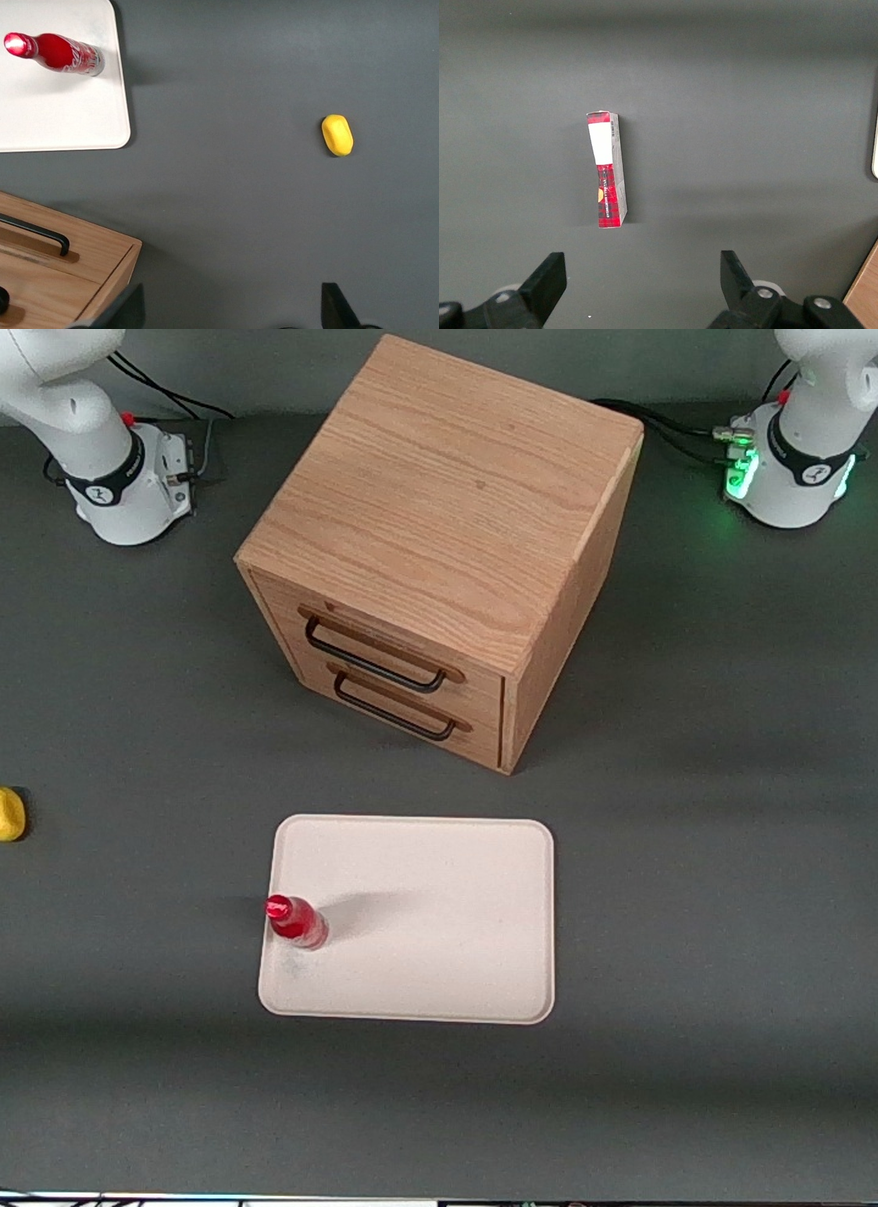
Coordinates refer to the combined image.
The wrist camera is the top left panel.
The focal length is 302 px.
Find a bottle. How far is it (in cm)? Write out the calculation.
Position in the image: (53, 51)
Endpoints: (49, 69), (60, 35)
Size in the image = √((60 − 49)² + (69 − 35)²) = 36 px
Physical size ≈ 5.1 cm
Distance = focal length × physical size / size in the image = 302 × 5.1 / 36 = 42.8 cm
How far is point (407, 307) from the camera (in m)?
0.730
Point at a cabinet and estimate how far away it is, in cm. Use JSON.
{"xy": [57, 278], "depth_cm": 45.0}
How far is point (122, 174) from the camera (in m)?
0.600
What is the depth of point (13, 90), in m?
0.544
